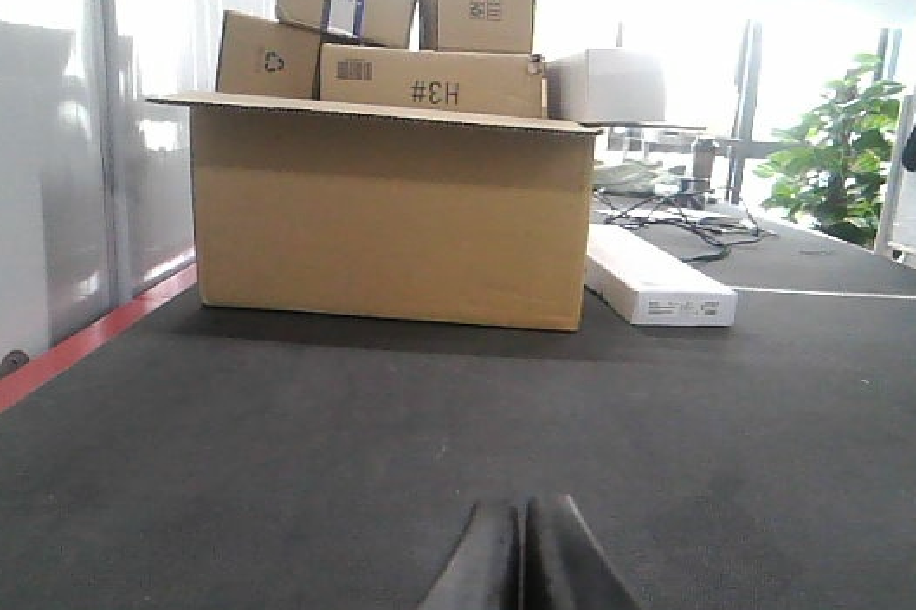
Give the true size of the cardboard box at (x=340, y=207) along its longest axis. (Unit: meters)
0.434 m.
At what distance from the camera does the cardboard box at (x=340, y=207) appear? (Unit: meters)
0.952 m.
